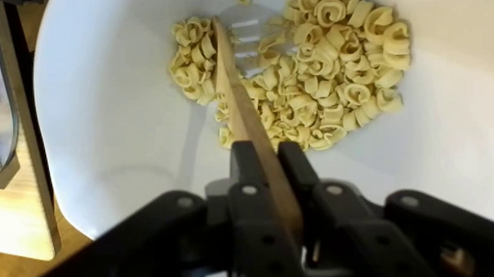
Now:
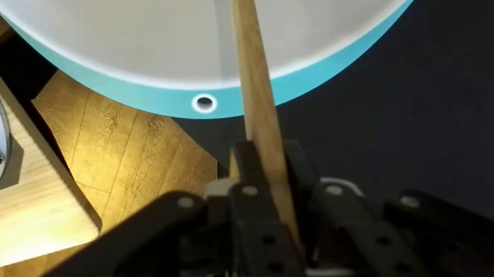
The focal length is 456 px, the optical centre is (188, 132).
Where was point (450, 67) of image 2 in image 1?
hidden
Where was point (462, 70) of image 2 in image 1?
hidden
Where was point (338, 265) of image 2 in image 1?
on the gripper
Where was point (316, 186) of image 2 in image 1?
on the gripper
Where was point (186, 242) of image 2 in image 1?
on the gripper
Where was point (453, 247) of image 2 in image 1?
on the gripper
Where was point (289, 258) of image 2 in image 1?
on the gripper
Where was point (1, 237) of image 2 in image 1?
out of view
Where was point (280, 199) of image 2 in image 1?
on the gripper
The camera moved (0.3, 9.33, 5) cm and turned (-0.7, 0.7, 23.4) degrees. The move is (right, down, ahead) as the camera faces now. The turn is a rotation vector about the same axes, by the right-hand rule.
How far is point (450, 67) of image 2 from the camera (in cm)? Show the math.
Same point in image 1: hidden, so can't triangulate
Estimated depth ≈ 40.6 cm
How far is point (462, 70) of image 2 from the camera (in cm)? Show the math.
Same point in image 1: hidden, so can't triangulate
Estimated depth ≈ 40.7 cm
